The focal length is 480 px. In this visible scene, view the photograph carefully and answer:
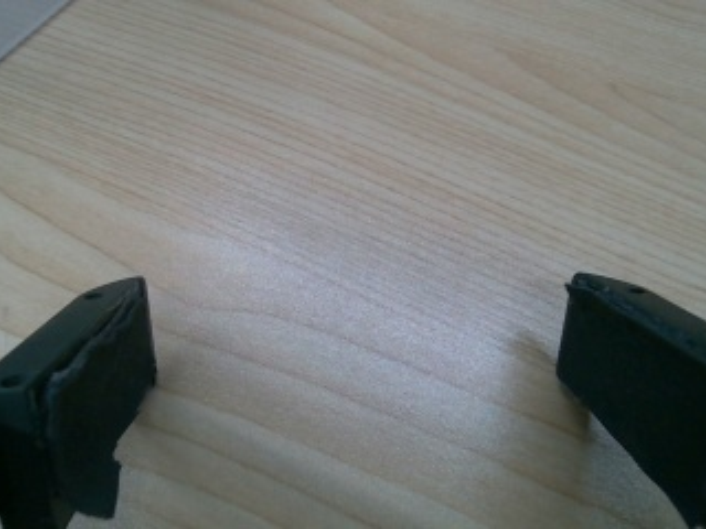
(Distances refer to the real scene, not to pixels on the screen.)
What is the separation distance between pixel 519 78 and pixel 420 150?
4.3 cm

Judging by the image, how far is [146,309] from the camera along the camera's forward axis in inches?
3.21

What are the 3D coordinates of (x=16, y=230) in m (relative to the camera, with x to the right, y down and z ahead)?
(-0.082, -0.008, 0.110)

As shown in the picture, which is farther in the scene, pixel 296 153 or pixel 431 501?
pixel 296 153

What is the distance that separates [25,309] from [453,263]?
9.7cm

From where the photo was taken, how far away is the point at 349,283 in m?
0.11

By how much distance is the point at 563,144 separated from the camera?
0.440 ft

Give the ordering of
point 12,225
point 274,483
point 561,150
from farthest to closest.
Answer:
point 561,150, point 12,225, point 274,483

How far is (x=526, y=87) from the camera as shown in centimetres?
14.4

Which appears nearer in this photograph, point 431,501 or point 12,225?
point 431,501

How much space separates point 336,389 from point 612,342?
50mm

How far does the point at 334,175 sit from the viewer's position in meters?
0.12

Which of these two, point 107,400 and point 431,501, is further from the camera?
point 431,501

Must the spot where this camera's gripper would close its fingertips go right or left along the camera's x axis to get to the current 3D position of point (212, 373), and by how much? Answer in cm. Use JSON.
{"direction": "left", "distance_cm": 2.9}

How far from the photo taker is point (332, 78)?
14.2 centimetres

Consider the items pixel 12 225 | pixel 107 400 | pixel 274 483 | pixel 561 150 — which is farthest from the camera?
pixel 561 150

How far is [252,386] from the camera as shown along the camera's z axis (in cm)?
9.6

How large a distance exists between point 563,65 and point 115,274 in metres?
0.14

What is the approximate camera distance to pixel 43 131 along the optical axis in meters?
0.12

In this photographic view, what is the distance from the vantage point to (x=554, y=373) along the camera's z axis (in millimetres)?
103

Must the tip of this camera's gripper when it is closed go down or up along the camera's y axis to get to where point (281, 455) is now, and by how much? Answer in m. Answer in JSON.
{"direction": "down", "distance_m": 0.030}

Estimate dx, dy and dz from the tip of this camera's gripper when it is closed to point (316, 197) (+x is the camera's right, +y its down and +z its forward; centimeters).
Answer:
(-0.9, -2.3, 0.8)

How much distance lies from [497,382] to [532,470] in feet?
0.06

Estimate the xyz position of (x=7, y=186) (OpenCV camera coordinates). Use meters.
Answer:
(-0.089, -0.020, 0.116)

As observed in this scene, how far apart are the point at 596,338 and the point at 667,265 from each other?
0.05 m

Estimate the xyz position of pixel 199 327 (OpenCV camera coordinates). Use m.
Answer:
(-0.033, 0.014, 0.102)

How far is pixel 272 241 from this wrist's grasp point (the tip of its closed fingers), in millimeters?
23
